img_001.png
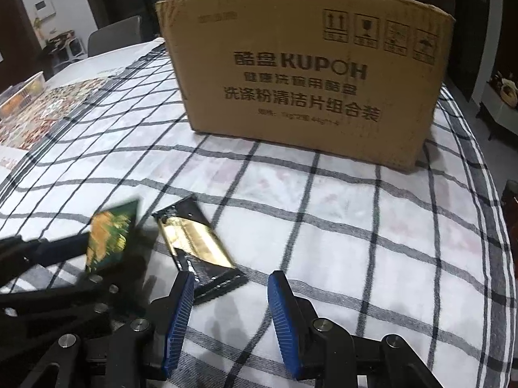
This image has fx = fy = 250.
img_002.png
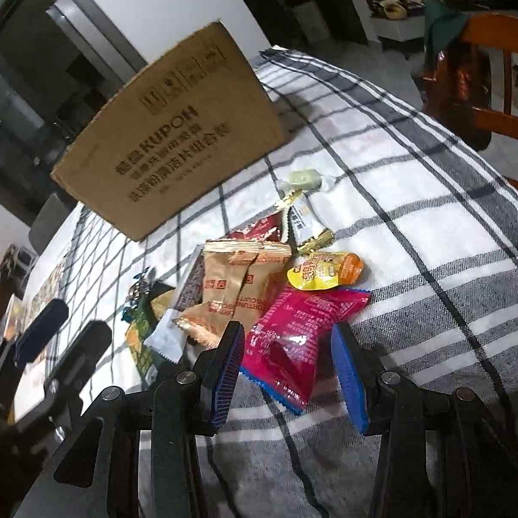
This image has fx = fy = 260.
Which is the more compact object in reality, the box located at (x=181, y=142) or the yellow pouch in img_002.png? yellow pouch
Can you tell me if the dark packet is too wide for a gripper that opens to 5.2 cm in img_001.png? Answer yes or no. no
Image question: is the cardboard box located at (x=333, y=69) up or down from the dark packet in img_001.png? up
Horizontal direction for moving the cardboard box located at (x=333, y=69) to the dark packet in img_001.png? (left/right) left
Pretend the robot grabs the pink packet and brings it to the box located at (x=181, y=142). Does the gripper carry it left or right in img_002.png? left
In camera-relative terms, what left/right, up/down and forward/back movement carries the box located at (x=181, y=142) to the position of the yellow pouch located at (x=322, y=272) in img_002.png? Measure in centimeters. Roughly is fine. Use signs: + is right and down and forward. [12, 12, -7]
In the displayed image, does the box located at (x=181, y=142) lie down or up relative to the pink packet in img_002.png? up
